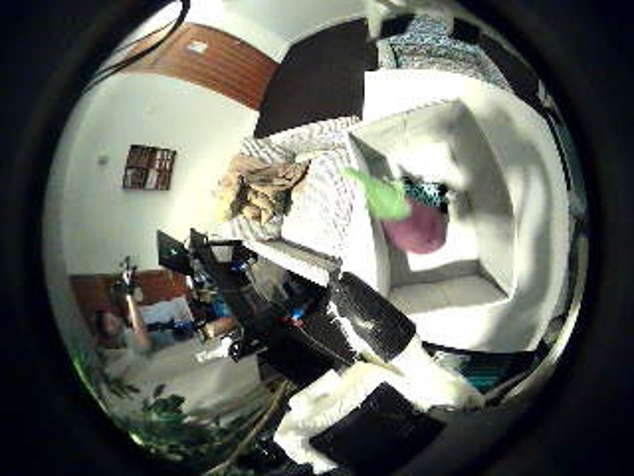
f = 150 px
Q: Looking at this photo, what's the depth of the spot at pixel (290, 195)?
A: 37.6 in
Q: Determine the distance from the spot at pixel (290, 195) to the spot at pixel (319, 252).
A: 16.8 in
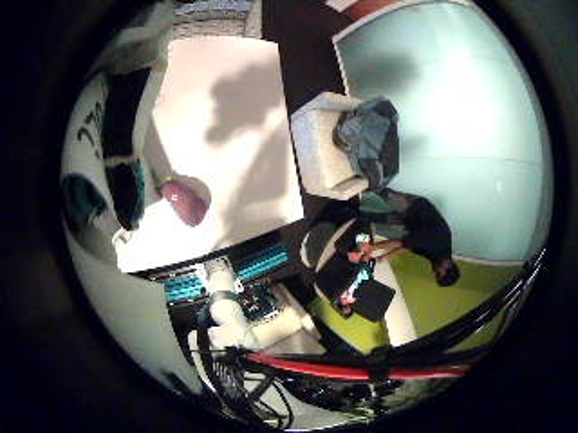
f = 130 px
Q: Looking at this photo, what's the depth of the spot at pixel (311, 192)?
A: 49.8 in
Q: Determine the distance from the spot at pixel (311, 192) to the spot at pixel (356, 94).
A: 69.1 in
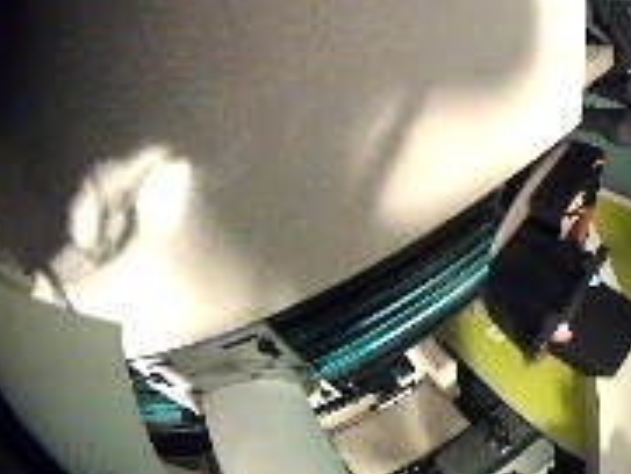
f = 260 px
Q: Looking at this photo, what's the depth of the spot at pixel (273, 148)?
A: 3.7 in
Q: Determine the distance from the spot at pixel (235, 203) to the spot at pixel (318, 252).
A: 1.8 in
